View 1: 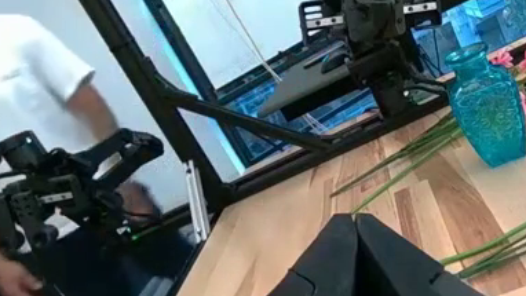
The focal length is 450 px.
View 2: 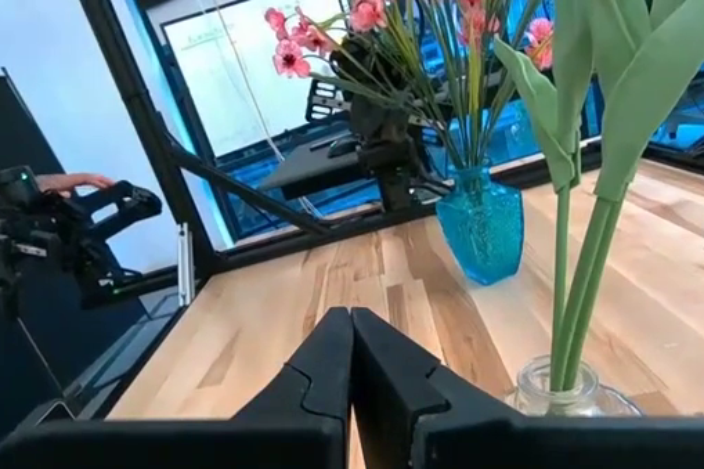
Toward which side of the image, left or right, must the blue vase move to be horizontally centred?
left

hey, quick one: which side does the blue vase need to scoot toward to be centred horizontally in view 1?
left

